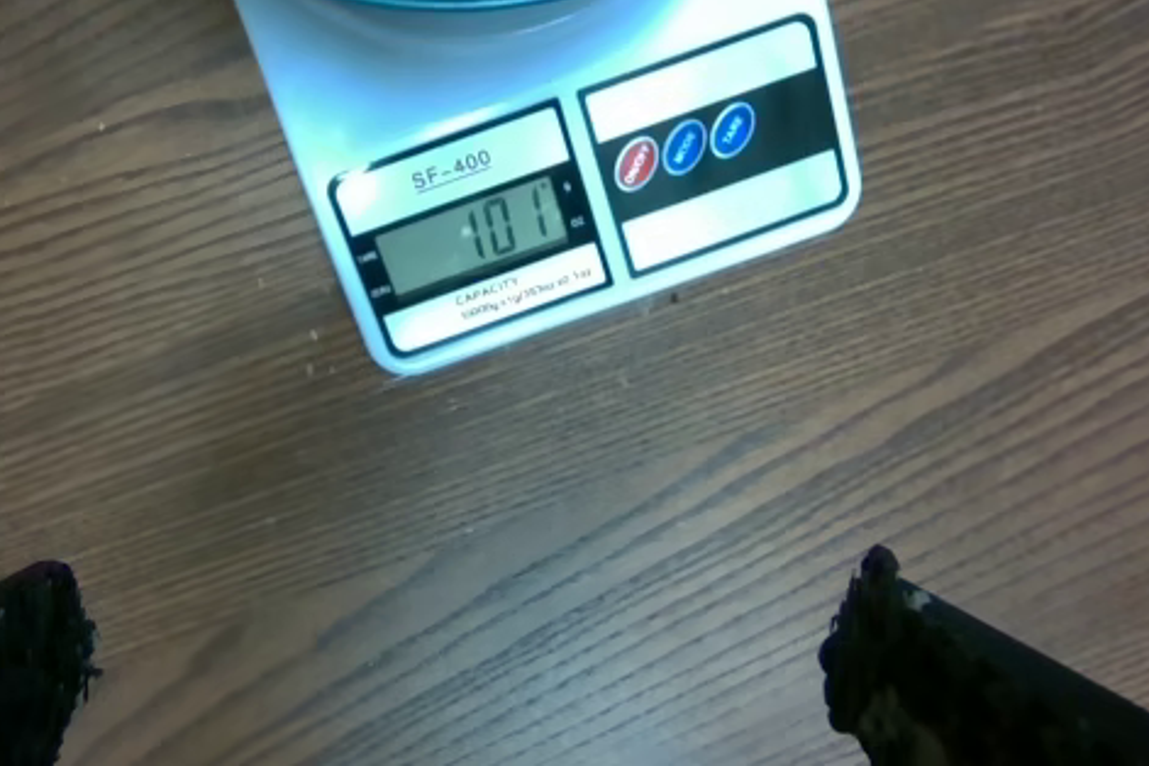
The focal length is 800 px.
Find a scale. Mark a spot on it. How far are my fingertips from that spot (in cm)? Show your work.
Where the fingertips would meet: pixel (469, 609), depth ≈ 9.5 cm
Scale: pixel (567, 152), depth ≈ 22.2 cm
Forward = object depth - fingertip depth = 22.2 - 9.5 = 12.7 cm
Right of the fingertips ≈ 2.6 cm
Down from the fingertips ≈ -8.3 cm
Straight-line distance = √(forward² + right² + down²) = √(12.7² + 2.6² + (-8.3)²) = 15.4 cm
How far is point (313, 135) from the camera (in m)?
0.22
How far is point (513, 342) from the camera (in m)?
0.25
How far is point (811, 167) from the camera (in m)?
0.23
